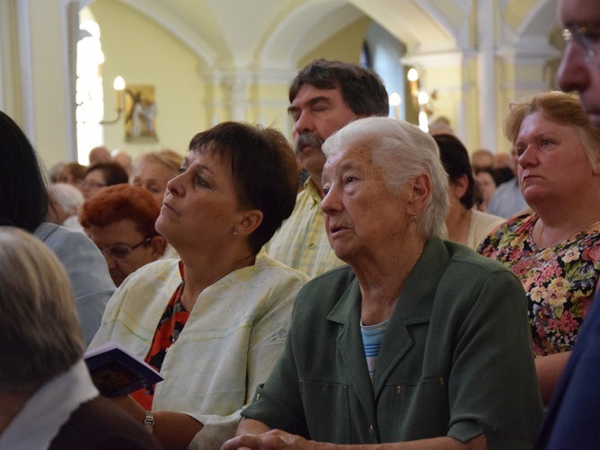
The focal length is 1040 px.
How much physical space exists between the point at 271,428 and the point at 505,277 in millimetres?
741

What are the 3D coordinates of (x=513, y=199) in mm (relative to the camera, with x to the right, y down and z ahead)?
(1880, -222, 9126)

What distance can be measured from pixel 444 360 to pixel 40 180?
1519 mm

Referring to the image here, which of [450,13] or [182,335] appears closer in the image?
[182,335]

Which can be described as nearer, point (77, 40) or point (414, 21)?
point (77, 40)

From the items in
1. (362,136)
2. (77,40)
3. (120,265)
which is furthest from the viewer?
(77,40)

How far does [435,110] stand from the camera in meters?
14.9

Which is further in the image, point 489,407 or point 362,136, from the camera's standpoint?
point 362,136

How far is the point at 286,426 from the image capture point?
9.07ft

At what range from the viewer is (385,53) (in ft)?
74.0

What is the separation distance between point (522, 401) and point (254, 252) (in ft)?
3.87

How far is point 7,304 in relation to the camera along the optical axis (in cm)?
172

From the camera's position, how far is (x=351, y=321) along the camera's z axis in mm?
2692

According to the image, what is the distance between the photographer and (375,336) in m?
2.66

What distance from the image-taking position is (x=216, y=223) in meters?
3.22

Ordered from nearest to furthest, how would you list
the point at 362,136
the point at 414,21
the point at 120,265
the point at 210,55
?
1. the point at 362,136
2. the point at 120,265
3. the point at 414,21
4. the point at 210,55

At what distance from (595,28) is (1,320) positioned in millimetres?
1038

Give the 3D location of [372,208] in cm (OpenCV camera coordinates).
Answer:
(19, -4, 273)

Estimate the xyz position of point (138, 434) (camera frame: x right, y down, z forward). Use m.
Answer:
(-0.27, 0.35, 1.75)

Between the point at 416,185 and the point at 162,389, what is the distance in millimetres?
972

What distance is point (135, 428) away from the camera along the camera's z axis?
175 cm

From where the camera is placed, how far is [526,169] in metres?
3.50

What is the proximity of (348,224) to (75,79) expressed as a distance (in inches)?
297
